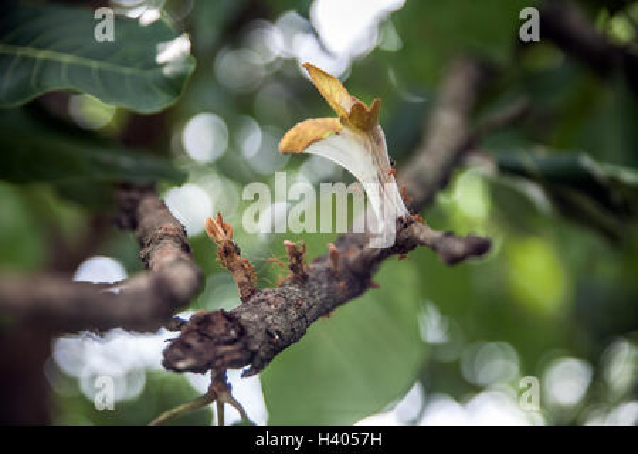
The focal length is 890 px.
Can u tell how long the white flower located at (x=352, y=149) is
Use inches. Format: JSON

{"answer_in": 1.9}

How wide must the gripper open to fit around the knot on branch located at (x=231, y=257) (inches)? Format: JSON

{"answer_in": 0.2}

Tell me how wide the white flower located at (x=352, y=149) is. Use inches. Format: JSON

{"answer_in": 1.0}

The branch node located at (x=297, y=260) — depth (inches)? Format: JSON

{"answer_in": 9.4}

